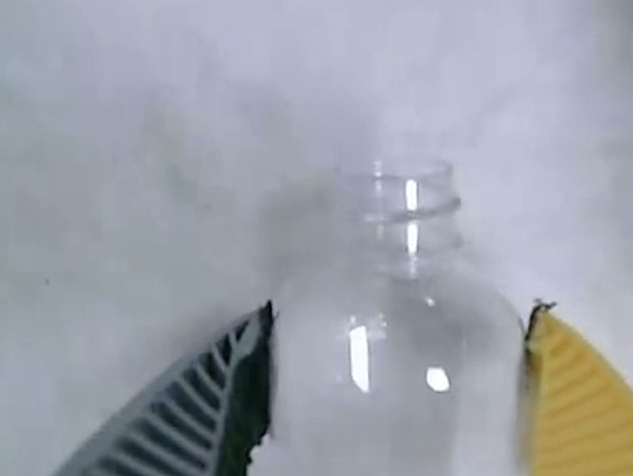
How far into the scene is the spot at pixel <431, 36>, counting from the camera, in inches?

4.9

Relative to the camera, is the spot at pixel <564, 355> nearer than the spot at pixel <174, 161>? Yes or no?

yes

I'd like the distance from the camera to the spot at pixel <476, 335>. Give it in inches.

5.4

Could you estimate how far the spot at pixel <41, 108> is from the camera, in inches?

5.4

The spot at pixel <363, 257> — depth, in inches?

5.4

Guess how far the spot at pixel <242, 188> is from the lens. Give it in inches.

5.4

